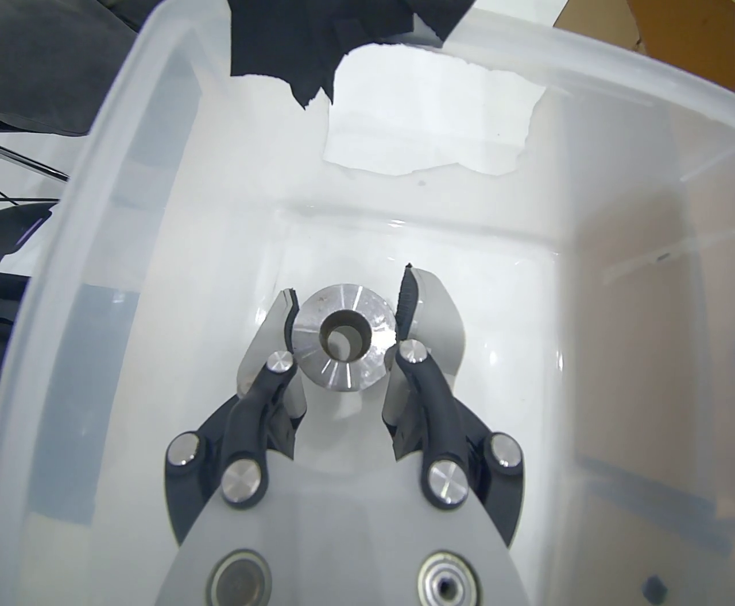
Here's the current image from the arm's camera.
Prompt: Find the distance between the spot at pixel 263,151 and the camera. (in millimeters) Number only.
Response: 123

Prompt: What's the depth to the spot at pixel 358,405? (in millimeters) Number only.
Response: 140

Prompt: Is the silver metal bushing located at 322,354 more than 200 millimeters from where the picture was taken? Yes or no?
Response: No.

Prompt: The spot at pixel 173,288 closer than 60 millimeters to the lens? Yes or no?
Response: No.

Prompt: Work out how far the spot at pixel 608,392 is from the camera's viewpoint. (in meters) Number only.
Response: 0.119

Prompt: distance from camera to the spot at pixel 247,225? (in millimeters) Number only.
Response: 150

